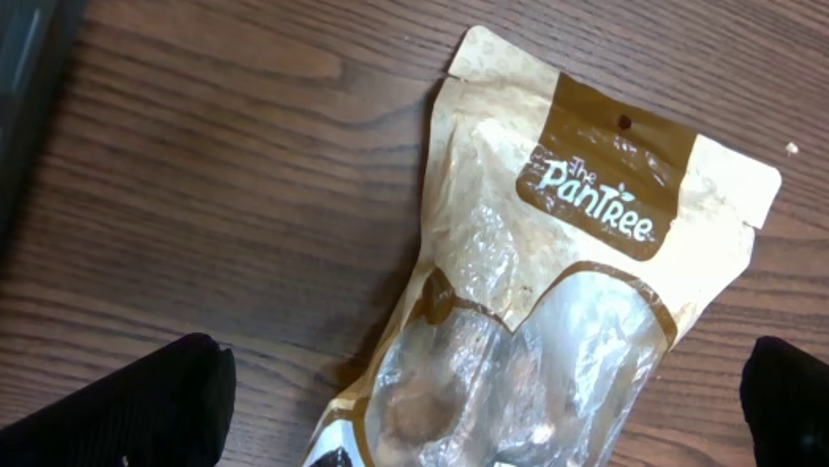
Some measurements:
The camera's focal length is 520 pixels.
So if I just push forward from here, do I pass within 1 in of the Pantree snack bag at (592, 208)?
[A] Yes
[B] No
B
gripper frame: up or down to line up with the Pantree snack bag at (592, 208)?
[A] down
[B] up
A
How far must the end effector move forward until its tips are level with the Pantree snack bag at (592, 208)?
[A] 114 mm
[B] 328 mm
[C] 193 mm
A
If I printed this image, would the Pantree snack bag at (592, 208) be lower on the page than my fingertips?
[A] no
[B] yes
A
